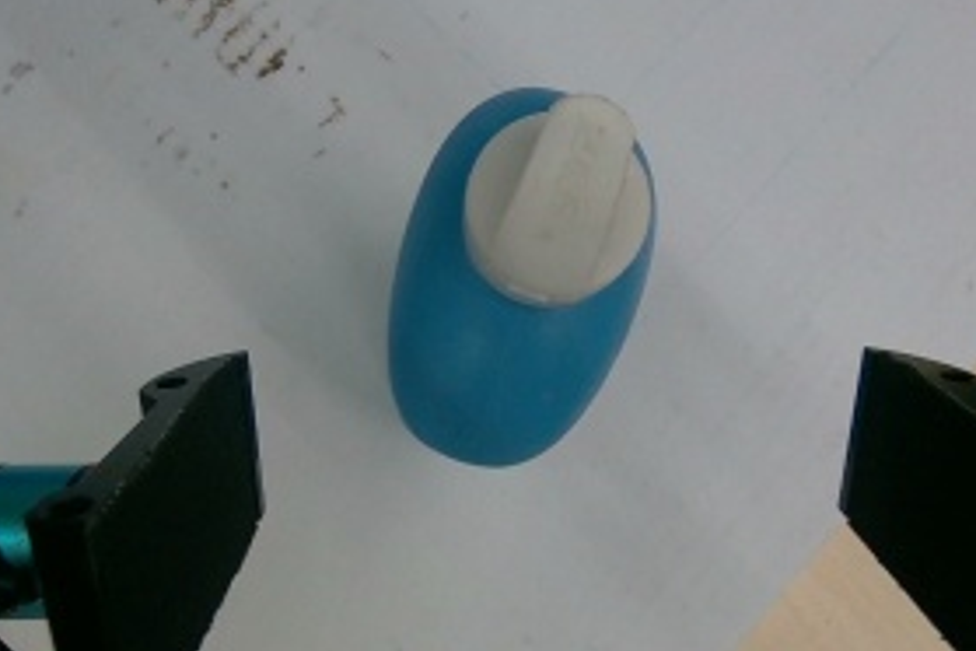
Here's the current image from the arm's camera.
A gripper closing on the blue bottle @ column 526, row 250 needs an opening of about 4.9 cm.
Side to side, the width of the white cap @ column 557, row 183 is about 3.2 cm.
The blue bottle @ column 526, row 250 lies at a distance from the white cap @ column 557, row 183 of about 1.2 cm.
